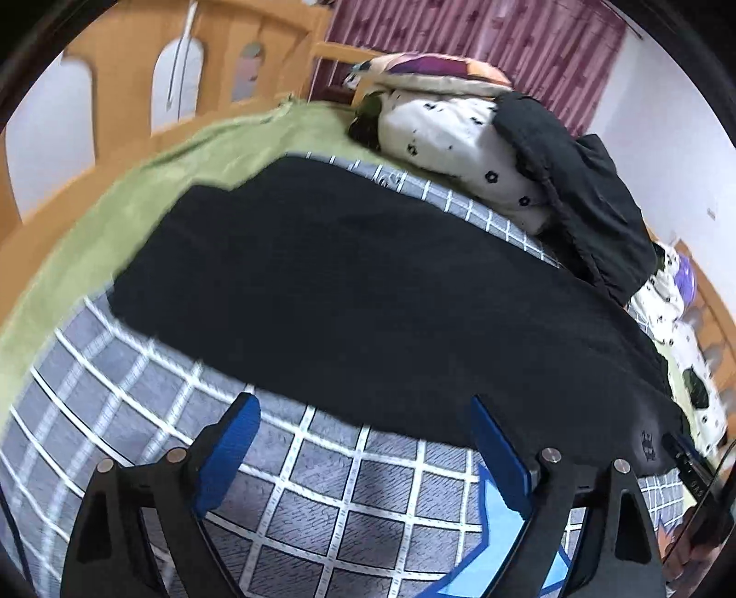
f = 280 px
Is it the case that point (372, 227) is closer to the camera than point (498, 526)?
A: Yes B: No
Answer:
B
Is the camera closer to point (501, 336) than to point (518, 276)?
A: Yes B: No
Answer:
A
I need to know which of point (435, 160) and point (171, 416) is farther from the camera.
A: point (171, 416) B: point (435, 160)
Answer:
B
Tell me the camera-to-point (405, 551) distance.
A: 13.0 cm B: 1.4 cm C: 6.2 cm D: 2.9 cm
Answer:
A
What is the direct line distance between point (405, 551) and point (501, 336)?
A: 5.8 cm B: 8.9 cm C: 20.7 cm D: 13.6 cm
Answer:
C
